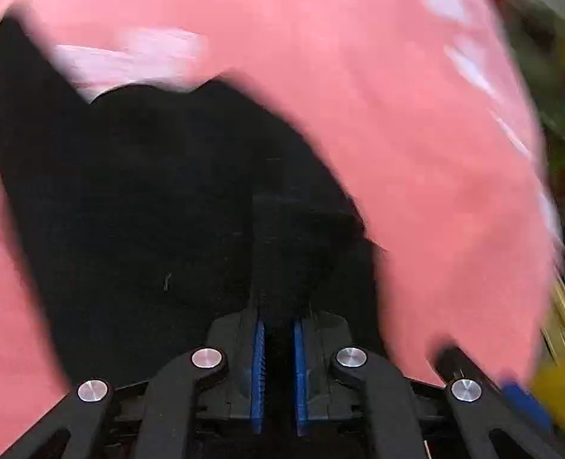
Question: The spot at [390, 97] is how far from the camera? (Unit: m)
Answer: Around 0.507 meters.

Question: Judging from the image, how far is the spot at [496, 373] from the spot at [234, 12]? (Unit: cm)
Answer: Around 66.1 centimeters.

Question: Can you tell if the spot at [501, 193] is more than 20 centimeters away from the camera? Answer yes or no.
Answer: yes

